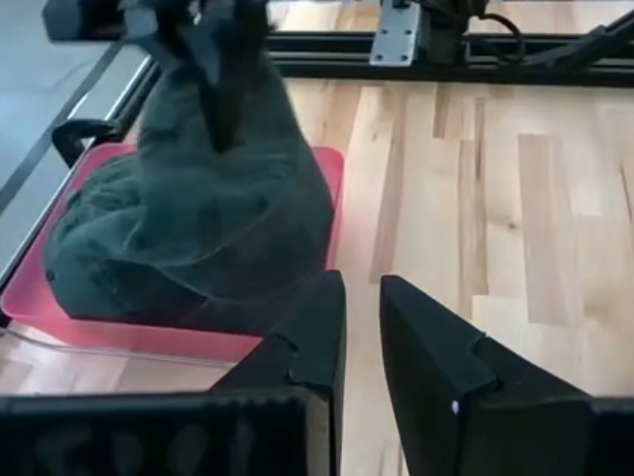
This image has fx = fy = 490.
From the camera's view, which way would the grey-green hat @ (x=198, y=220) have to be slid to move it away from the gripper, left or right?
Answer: Left.
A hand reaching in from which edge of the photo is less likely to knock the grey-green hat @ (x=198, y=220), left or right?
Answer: Right.
